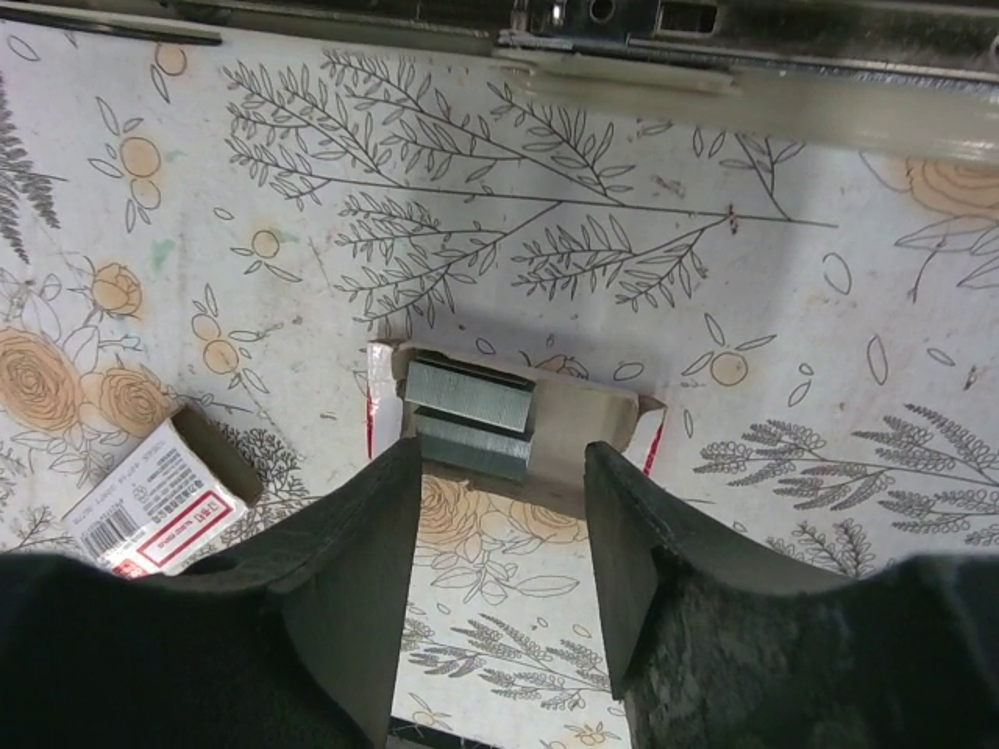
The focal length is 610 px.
Q: how far is the tray near (586, 418) away from the gripper tips
Give it in inches. Return JSON.
A: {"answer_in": 1.3}
